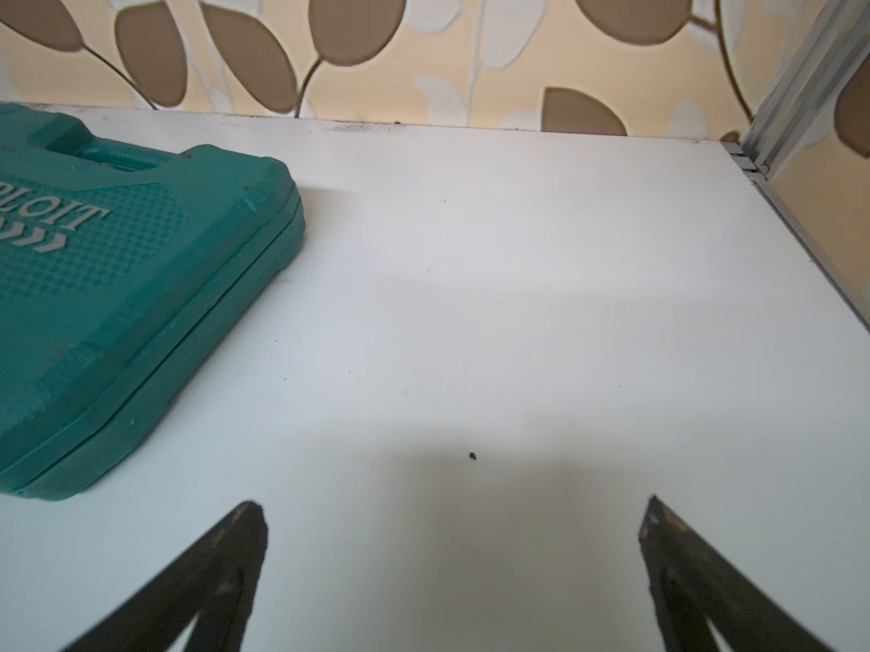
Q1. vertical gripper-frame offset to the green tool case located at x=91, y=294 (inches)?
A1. up 1.0

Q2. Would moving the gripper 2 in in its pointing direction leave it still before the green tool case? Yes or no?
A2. yes

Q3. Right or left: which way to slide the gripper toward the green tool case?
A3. left

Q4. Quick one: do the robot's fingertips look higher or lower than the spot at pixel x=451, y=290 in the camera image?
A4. lower

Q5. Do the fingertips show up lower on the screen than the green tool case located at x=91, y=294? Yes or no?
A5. yes

